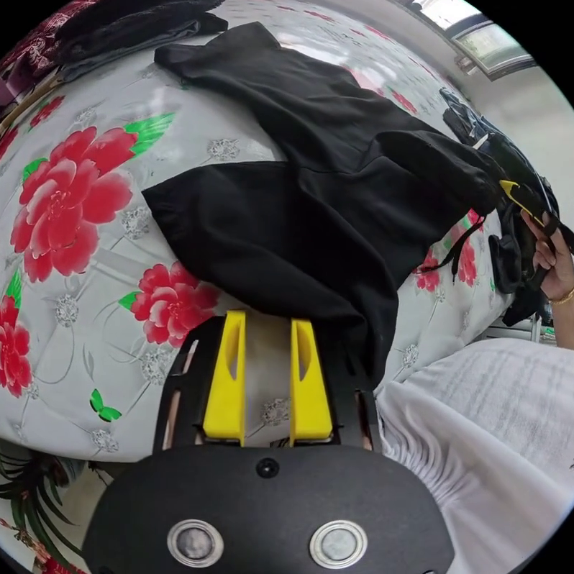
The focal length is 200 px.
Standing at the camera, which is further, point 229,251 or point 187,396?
point 229,251

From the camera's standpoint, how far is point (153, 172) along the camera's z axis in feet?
0.479

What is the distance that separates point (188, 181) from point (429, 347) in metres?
0.337

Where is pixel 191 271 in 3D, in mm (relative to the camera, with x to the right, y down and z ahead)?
(-76, -14, 151)

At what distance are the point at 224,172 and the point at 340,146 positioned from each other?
13.9 centimetres

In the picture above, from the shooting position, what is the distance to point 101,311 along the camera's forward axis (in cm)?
12.3

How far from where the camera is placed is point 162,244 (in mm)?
147

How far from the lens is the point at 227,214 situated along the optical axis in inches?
6.45

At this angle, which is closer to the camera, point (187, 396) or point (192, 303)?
point (187, 396)

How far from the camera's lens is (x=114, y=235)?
13.2 centimetres

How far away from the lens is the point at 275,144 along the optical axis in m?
0.189

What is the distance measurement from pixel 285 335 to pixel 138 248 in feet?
0.480

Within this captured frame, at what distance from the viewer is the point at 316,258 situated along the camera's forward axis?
0.617 ft

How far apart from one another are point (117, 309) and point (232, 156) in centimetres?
17.4

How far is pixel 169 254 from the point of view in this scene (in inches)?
5.85

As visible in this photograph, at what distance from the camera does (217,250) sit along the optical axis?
0.488ft

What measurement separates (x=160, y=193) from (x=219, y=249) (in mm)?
78

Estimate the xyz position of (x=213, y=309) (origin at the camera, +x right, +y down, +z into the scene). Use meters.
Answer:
(-0.059, 0.017, 0.155)

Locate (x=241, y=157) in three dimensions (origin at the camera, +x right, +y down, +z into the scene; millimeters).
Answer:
(-42, -128, 175)

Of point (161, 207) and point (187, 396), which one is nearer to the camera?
point (187, 396)

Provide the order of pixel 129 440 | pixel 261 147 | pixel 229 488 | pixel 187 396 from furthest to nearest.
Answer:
pixel 261 147
pixel 129 440
pixel 187 396
pixel 229 488

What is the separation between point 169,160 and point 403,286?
285 millimetres

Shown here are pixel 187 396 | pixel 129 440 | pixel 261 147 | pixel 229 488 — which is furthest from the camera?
pixel 261 147
